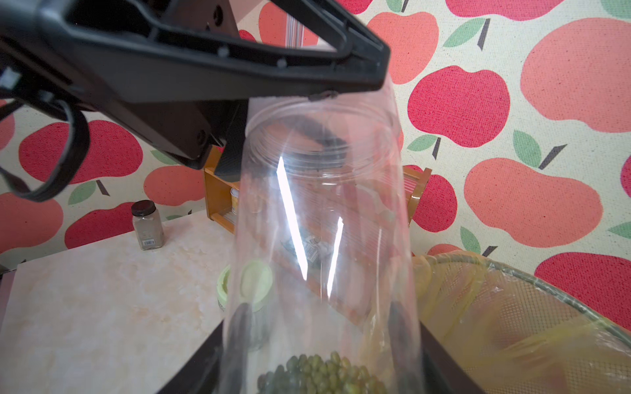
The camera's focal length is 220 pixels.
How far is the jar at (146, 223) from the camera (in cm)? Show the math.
True span ≈ 11.1 cm
Opposite edges: (142, 200), (152, 248)
Span in pixels = √((152 − 142)² + (248 − 200)²) = 49 px
Distance = focal length × true span / span in pixels = 220 × 11.1 / 49 = 49.8 cm
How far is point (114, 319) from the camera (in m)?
0.398
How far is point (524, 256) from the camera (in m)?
0.427
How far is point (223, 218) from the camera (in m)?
0.633
